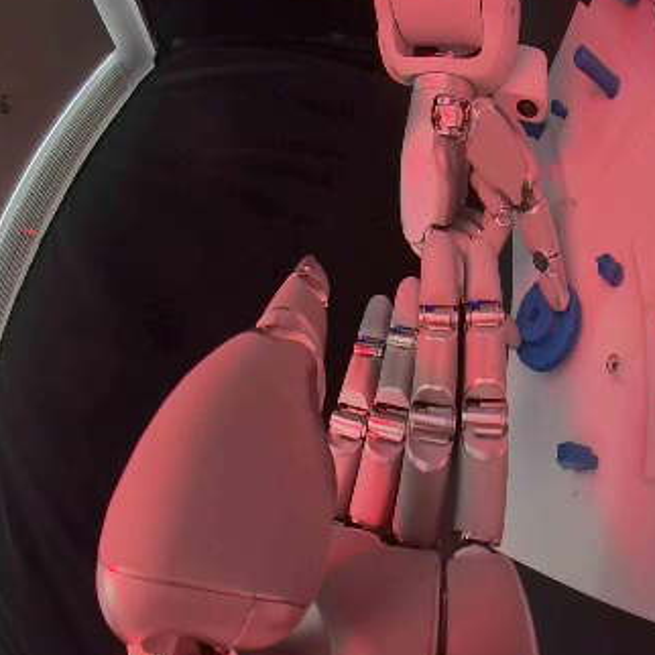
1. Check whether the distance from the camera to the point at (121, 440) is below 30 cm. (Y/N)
N
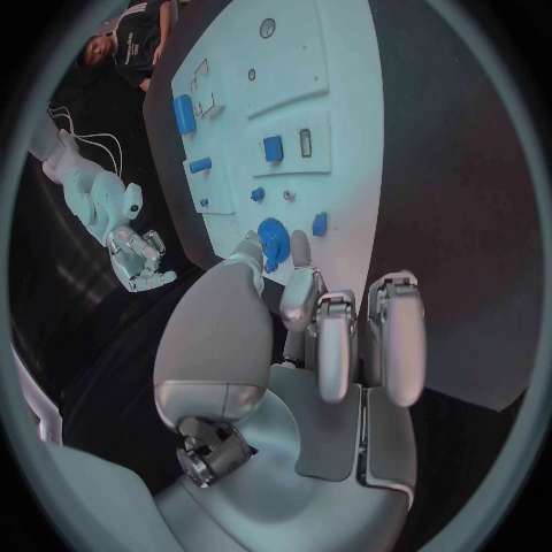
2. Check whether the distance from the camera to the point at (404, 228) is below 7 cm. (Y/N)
N
